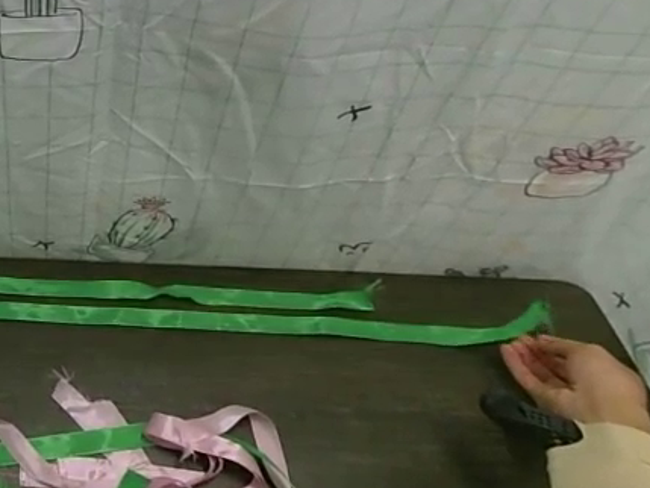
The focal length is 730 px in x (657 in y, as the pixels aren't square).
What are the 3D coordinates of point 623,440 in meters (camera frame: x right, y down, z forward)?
(0.177, 0.136, 0.614)

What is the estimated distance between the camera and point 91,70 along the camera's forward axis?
50.1cm

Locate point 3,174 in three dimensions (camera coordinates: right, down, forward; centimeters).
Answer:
(-25.4, -5.8, 56.6)

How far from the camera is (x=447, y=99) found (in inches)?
23.81

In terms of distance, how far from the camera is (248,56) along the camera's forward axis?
0.505 metres

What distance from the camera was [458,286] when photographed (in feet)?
2.734

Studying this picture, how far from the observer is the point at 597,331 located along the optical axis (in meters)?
0.851

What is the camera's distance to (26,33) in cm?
44.8

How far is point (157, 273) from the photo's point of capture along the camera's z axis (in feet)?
2.427

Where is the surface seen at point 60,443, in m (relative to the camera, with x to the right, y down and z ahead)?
(-0.207, 0.184, 0.597)

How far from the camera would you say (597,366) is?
0.699 meters

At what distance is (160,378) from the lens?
0.669m

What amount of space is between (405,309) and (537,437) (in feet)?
0.604

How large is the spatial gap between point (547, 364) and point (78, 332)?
1.337ft
